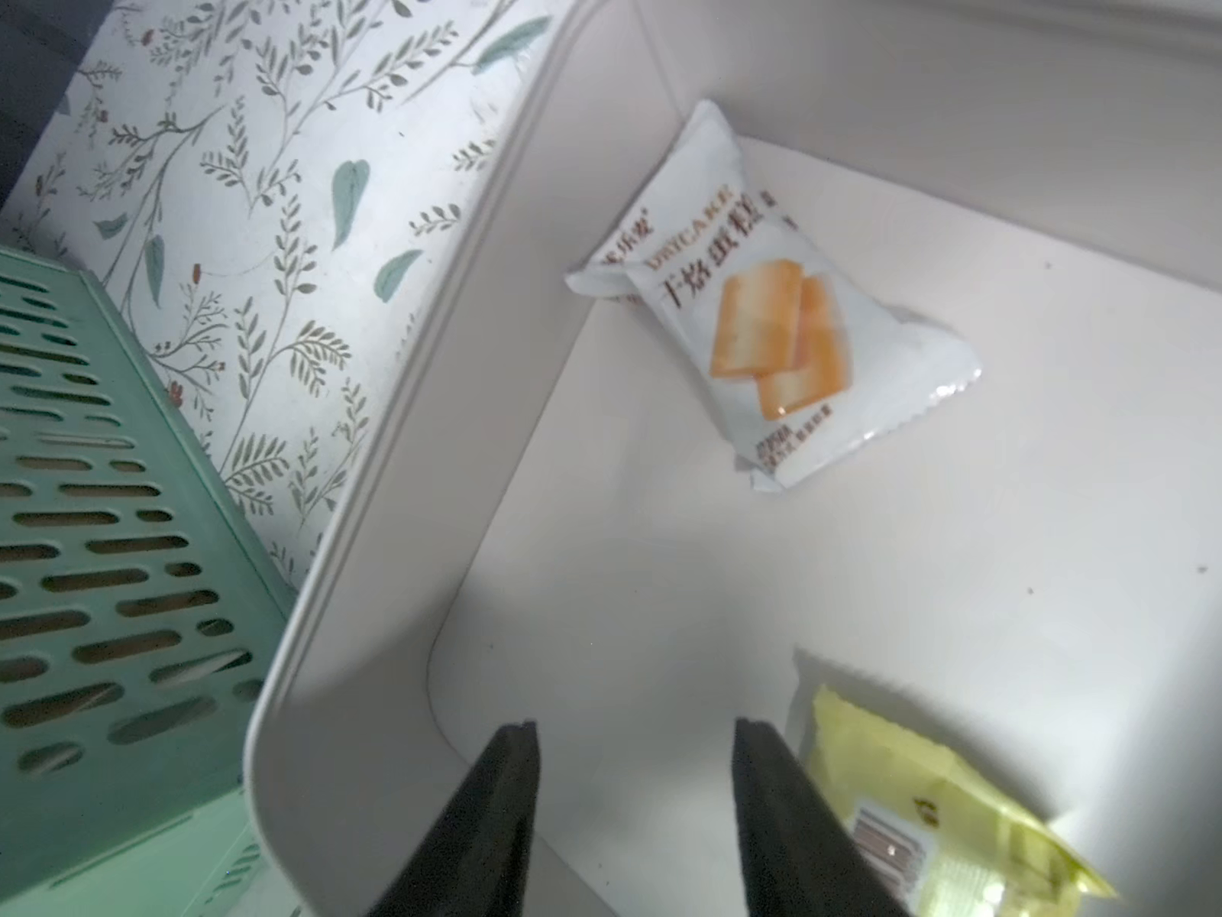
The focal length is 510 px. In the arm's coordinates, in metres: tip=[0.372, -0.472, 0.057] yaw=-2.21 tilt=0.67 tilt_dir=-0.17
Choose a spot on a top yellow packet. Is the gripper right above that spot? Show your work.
Top yellow packet: at (961, 854)
Going straight down, the gripper lands at: (678, 685)
Gap right in the image ≈ 0.059 m
Gap up in the image ≈ -0.022 m
Image right, in the arm's axes = (cos(yaw), sin(yaw)) = (cos(-2.21), sin(-2.21)) = (-0.597, -0.803)
Image up, in the arm's axes = (-sin(yaw), cos(yaw)) = (0.803, -0.597)
Move = gap right × image right + gap up × image up = 0.059 × (-0.597, -0.803) + (-0.022) × (0.803, -0.597) = (-0.053, -0.034) m
Goal = tip + move = (0.372, -0.472) + (-0.053, -0.034) = (0.319, -0.506) m
Distance to move = √((-0.053)² + (-0.034)²) = 0.063 m
Lined up (within 0.02 m)? 0.063 ≥ 0.02, so no
